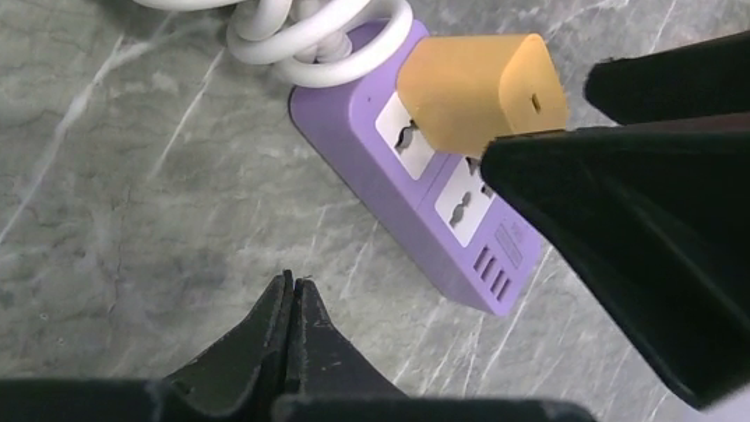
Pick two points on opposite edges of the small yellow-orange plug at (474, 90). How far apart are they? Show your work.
True size ~ 4.8 cm
Opposite edges: (409, 113), (552, 63)
Size in the image = sqrt((552 - 409)**2 + (113 - 63)**2) = 151 px
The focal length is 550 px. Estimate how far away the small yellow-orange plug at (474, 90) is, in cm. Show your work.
Depth = focal length * true size / size in the image = 550 * 4.8 / 151 = 17.5 cm
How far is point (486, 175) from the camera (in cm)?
15.3
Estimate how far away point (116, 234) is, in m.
0.173
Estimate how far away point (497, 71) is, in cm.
16.0
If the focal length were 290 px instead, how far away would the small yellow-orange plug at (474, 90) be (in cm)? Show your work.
Depth = focal length * true size / size in the image = 290 * 4.8 / 151 = 9.2 cm
